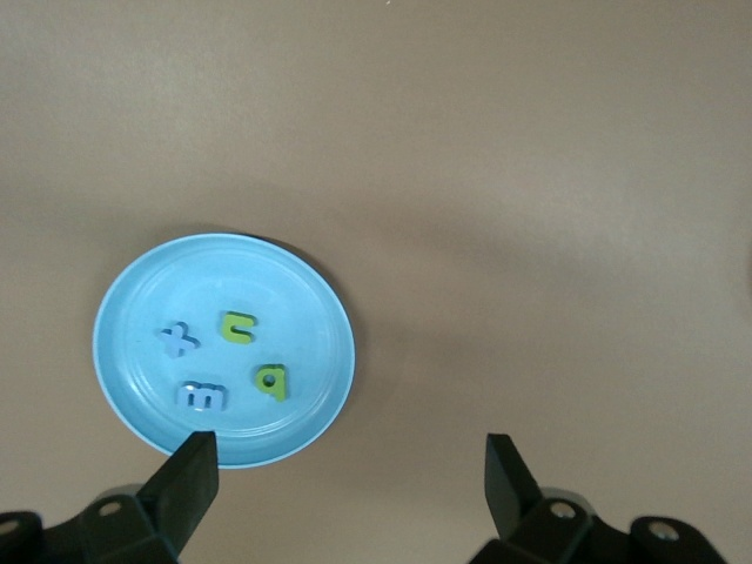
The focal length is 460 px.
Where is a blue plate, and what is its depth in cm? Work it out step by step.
Pixel: (223, 335)
Endpoints: (98, 316), (352, 381)
Apparent size = sqrt((352 - 98)**2 + (381 - 316)**2) = 262 px
Real size ~ 19.7 cm
Distance = focal length * real size / apparent size = 460 * 19.7 / 262 = 34.6 cm
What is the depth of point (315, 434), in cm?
38.1
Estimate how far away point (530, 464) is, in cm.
44.6
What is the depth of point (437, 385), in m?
0.411
